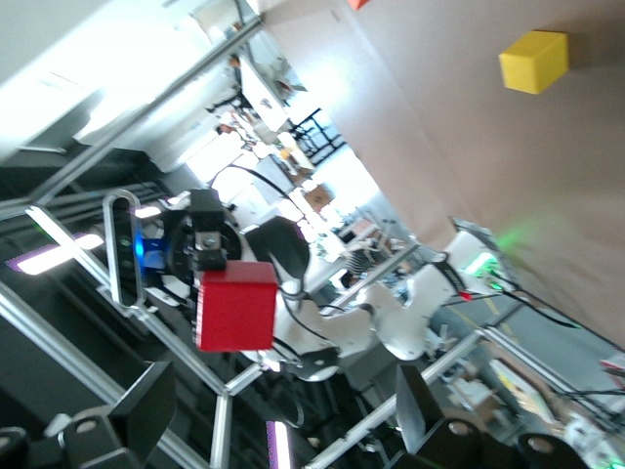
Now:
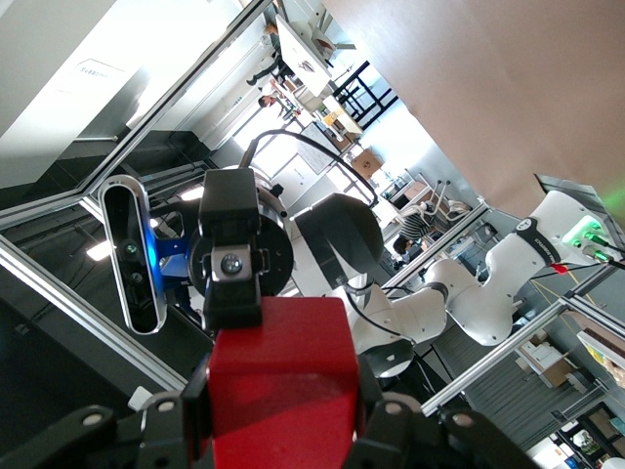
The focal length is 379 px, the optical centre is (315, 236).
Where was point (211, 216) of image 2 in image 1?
[196, 214]
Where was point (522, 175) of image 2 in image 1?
[441, 217]
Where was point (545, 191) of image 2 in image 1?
[457, 231]
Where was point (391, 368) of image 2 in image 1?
[318, 372]
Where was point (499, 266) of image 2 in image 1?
[418, 291]
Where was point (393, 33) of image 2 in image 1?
[341, 89]
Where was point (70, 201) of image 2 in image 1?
[15, 211]
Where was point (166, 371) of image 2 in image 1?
[106, 382]
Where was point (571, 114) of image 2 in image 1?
[469, 171]
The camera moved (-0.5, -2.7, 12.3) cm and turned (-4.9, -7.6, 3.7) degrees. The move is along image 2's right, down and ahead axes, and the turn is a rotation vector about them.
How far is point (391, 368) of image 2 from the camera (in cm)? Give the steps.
In image 1: (318, 372)
Lens distortion: small
Corrected for the turn = (318, 372) rotated by (4.9, 7.6, -3.7) degrees = (376, 336)
Parallax in y = 336 - 368 = -32 px
Pixels from centre = 336 - 236 = 100 px
Depth = (focal length * move down - pixels from centre * move ahead) / parallax = (379 * (-2.7) - 100 * 12.3) / (-32) = (-1023.3 - 1230) / (-32) = -2253.3 / (-32) = 70.4 cm
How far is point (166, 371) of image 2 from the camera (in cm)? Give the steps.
In image 1: (106, 382)
Lens distortion: small
Corrected for the turn = (106, 382) rotated by (4.9, 7.6, -3.7) degrees = (180, 349)
Parallax in y = 349 - 371 = -22 px
Pixels from centre = 349 - 236 = 113 px
Depth = (focal length * move down - pixels from centre * move ahead) / parallax = (379 * (-2.7) - 113 * 12.3) / (-22) = (-1023.3 - 1389.9) / (-22) = -2413.2 / (-22) = 109.7 cm
